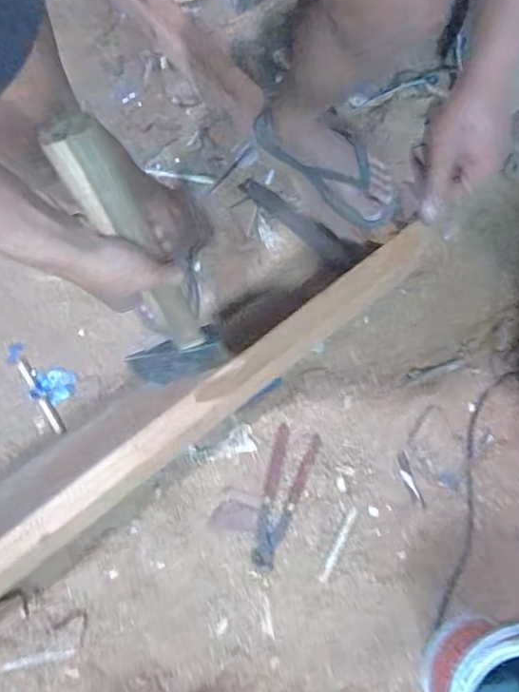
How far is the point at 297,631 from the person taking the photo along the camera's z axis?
873 millimetres

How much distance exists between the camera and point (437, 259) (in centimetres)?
103.2

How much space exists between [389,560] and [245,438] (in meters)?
0.306

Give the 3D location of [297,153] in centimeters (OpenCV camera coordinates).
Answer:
(6.1, -30.7, 88.9)

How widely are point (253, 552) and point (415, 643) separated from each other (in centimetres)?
28.8

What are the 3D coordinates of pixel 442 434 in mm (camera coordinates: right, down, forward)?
(310, 150, 929)

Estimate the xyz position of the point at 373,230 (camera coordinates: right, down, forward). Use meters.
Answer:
(0.184, -0.186, 0.891)

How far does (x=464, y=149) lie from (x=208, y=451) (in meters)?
0.646

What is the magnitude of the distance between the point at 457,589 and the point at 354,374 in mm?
384

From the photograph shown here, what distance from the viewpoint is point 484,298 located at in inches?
39.49

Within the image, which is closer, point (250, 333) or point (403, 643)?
point (403, 643)

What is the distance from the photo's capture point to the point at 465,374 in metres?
0.963

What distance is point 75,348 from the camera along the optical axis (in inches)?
41.08

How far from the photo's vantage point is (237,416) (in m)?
0.968

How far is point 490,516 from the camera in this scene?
2.903ft

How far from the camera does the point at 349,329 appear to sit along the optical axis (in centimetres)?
100.5

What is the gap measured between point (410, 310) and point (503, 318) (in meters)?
0.169

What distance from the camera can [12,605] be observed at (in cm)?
90.6

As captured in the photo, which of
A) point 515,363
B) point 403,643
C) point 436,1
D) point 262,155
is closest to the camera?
point 436,1

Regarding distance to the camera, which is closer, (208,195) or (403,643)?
(403,643)

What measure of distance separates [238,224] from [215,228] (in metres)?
0.045

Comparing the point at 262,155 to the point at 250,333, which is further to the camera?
the point at 262,155

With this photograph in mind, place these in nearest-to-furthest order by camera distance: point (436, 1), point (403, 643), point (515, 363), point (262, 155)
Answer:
point (436, 1)
point (403, 643)
point (515, 363)
point (262, 155)
